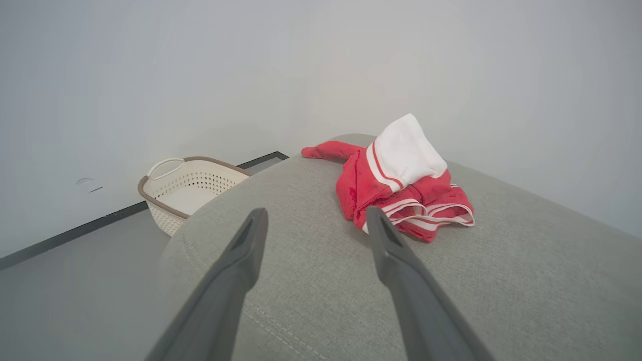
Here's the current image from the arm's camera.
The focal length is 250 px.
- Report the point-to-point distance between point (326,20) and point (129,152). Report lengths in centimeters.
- 71 cm.
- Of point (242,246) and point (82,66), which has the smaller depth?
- Point (242,246).
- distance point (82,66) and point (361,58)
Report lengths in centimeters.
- 71 cm.
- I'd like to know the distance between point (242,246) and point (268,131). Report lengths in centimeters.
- 103 cm.
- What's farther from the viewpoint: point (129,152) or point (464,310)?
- Point (129,152).
